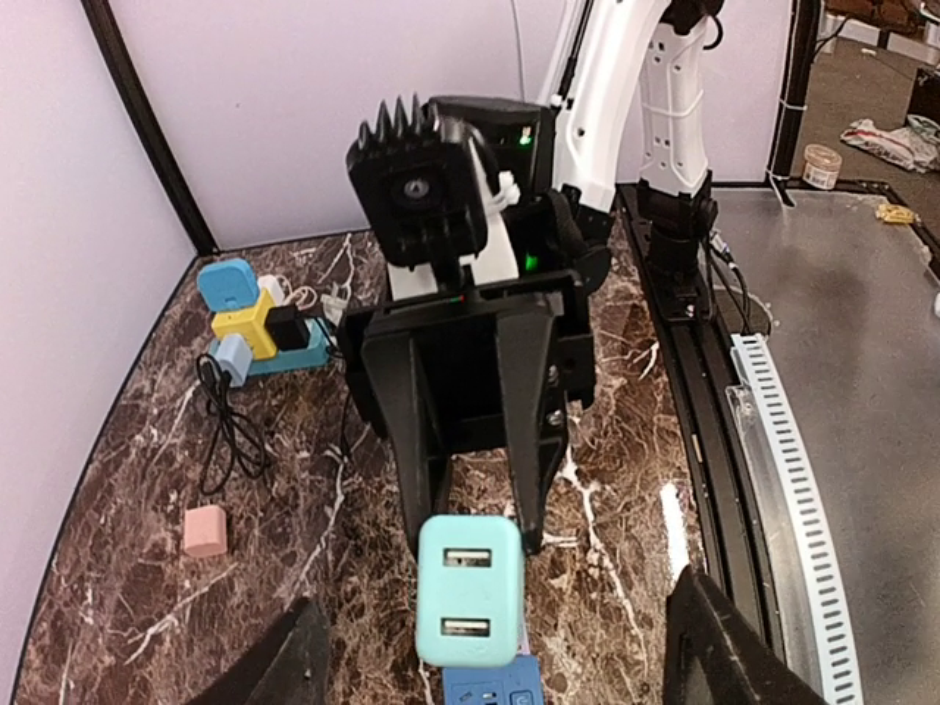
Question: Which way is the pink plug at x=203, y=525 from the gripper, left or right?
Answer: left

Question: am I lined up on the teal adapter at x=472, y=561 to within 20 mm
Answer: yes

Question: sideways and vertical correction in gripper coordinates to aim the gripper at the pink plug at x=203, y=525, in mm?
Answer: 250 mm left; 237 mm down

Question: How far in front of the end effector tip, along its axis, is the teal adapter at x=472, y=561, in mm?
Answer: 24 mm

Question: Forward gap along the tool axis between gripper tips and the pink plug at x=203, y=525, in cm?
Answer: 25.9 cm

